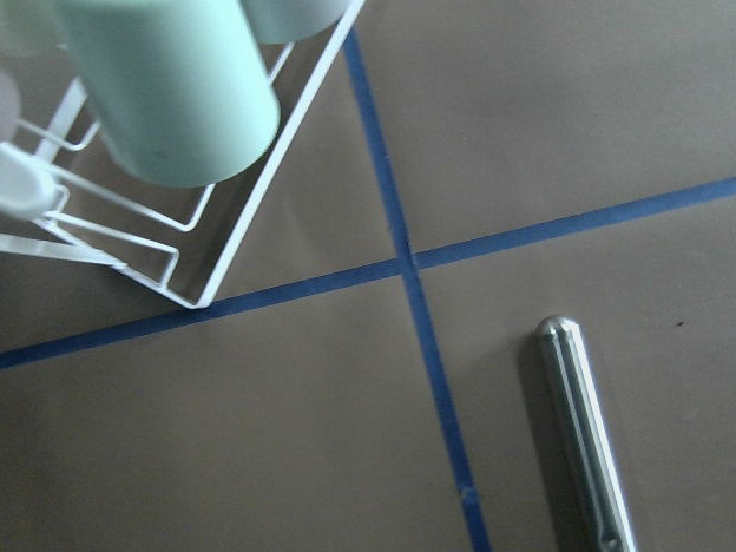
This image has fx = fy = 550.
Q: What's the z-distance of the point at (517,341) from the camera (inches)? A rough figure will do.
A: around 12 in
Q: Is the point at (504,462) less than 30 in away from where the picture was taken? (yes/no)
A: yes
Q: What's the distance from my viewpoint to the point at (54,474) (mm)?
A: around 332 mm
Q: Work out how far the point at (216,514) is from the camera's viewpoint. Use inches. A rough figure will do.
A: around 13 in
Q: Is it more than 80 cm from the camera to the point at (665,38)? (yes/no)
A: no
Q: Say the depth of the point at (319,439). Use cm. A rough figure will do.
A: around 32 cm
